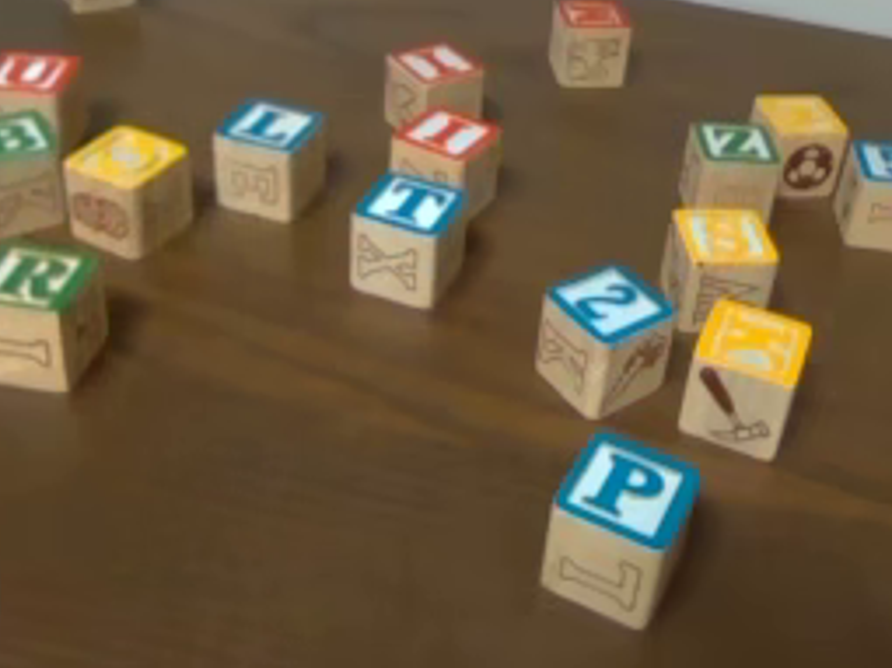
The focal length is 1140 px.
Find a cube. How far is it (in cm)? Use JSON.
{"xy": [624, 498], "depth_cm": 27.6}
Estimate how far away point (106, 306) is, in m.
0.361
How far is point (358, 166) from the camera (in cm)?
44.5
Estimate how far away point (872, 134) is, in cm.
51.3
